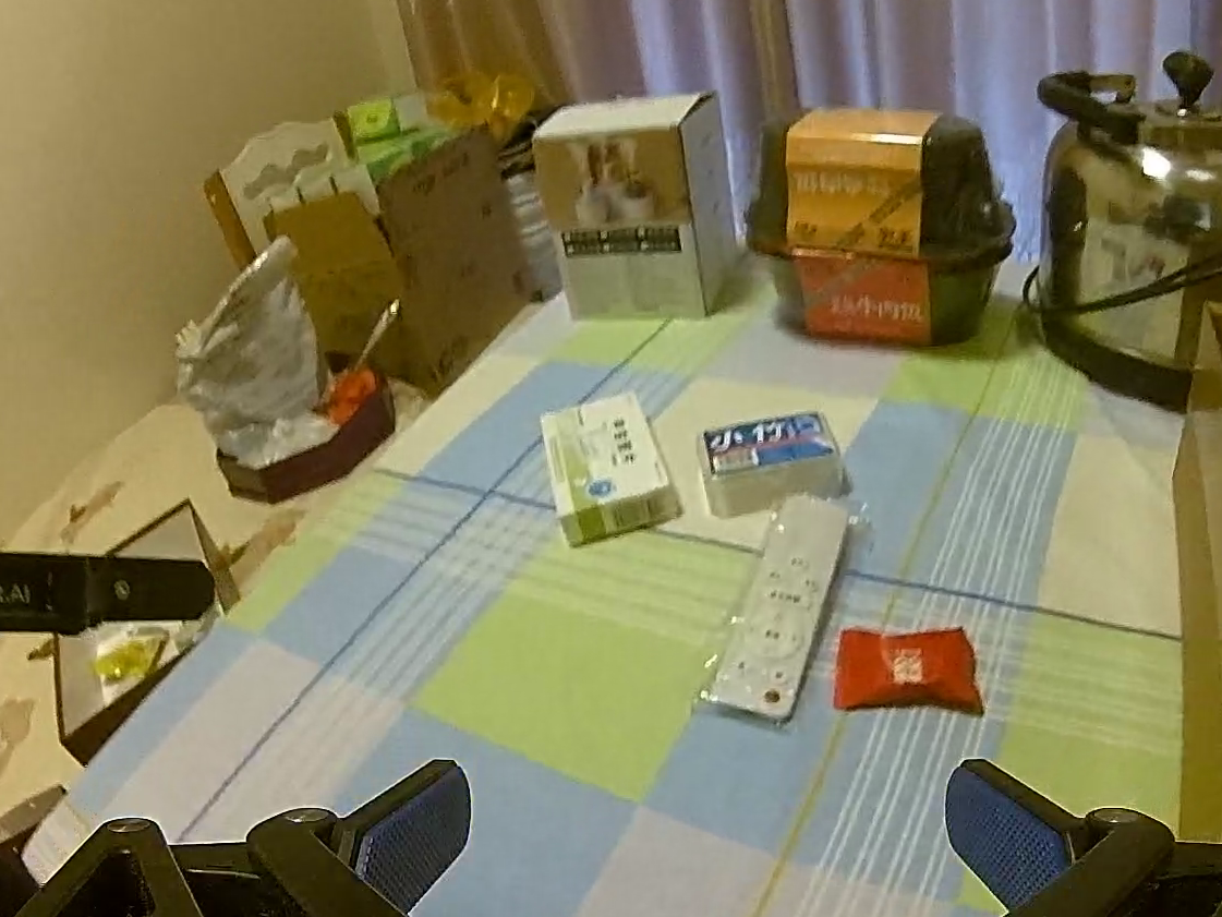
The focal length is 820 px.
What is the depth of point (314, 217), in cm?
114.1
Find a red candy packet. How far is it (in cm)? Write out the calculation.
Location: (929, 666)
Edges: (836, 666), (975, 671)
Apparent span = sqrt((975 - 836)^2 + (671 - 666)^2) = 139 px
Real span ≈ 6.8 cm
Depth = focal length * real span / apparent span = 820 * 6.8 / 139 = 40.1 cm
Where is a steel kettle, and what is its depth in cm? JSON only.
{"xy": [1177, 204], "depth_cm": 43.3}
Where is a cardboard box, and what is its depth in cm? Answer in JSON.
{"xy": [632, 175], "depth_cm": 60.9}
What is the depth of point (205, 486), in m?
1.19
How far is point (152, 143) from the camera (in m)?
1.28
